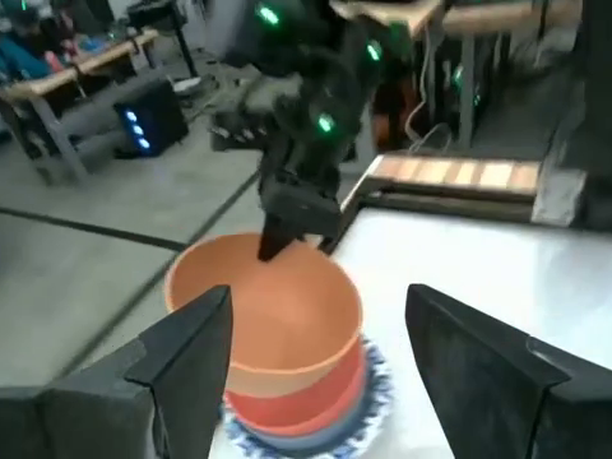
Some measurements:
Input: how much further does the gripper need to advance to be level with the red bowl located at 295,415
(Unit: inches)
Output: Approximately 7.9 inches.
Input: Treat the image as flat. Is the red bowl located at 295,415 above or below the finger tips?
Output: Below.
